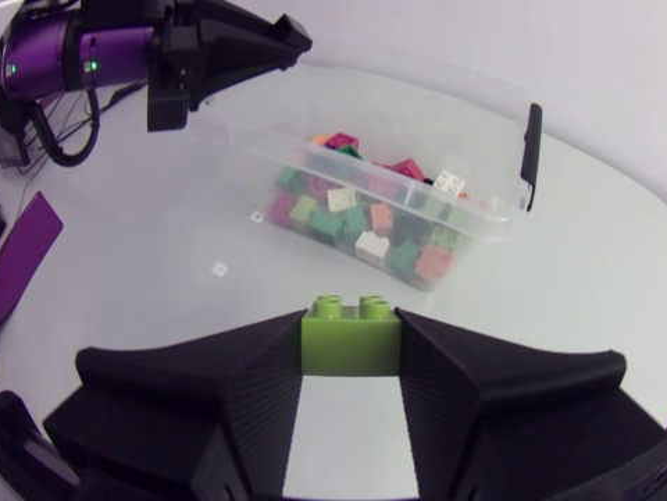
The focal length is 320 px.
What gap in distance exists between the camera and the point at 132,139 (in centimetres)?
52.8

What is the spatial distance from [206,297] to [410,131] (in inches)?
12.02

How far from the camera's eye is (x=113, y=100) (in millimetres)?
635

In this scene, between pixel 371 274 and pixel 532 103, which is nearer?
pixel 532 103

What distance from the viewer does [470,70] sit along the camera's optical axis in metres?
0.249

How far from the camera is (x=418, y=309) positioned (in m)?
0.319

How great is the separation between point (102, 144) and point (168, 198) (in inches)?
13.27

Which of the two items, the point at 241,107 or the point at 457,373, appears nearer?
the point at 457,373

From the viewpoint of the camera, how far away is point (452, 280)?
1.085ft

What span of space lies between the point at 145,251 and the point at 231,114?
0.233m

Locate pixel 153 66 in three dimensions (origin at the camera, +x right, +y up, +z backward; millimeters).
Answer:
(-90, 87, -116)

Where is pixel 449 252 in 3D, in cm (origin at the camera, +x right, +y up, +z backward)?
(8.9, -0.2, -23.3)

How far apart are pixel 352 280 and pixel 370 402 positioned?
132 millimetres

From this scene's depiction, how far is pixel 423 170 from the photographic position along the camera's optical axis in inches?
14.70

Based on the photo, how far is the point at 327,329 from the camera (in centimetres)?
9.5

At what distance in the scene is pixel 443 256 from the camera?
0.795 ft

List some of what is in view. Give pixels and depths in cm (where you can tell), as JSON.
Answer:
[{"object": "clear plastic container", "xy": [396, 96]}, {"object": "black clip handle", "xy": [530, 139], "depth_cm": 18.5}, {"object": "lime green two-stud brick", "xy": [350, 338], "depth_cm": 9.5}]

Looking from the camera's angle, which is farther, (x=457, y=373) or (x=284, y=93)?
(x=284, y=93)
